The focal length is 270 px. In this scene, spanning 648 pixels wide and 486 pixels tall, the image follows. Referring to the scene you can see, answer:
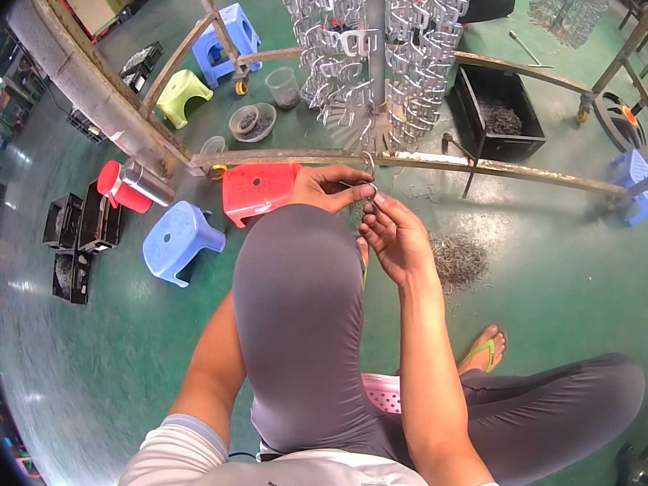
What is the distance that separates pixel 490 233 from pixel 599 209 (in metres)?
0.548

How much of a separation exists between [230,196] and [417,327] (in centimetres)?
62.3

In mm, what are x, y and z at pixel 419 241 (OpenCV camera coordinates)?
(125, -1, 346)

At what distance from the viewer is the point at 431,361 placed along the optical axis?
1.044 feet

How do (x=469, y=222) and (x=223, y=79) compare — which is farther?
(x=223, y=79)

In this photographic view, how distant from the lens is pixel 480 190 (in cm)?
72.9

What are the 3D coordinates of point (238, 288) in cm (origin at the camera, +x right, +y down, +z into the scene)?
(-7.4, 3.9, 22.5)

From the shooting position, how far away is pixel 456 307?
66.5 centimetres

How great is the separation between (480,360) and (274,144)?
0.905 meters

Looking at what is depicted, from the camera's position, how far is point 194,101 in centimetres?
99.8

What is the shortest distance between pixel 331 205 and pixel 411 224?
0.361 ft

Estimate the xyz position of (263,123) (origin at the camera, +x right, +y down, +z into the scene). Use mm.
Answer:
(-221, -408, 874)

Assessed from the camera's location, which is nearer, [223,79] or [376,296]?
[376,296]

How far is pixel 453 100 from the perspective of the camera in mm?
814

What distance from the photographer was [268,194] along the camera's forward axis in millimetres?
742

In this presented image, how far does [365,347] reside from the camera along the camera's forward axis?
0.691 meters

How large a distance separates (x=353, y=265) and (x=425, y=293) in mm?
172

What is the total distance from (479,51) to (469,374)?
125.3 centimetres

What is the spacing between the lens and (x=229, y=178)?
0.778m

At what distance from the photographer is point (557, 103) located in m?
0.725
